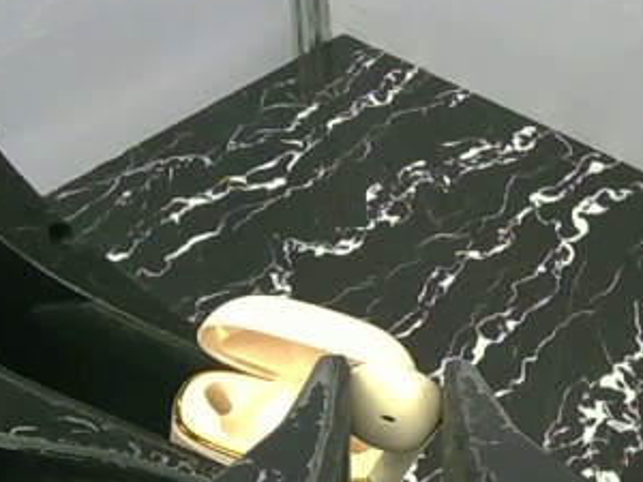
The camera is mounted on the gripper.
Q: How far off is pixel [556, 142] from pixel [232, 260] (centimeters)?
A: 33.7 cm
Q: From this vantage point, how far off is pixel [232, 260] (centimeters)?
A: 70.0 cm
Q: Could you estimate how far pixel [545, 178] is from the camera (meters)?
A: 0.764 m
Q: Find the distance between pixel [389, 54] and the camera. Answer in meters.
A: 0.936 m
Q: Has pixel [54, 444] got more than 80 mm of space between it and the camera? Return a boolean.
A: true
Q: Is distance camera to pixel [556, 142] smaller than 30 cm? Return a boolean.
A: false
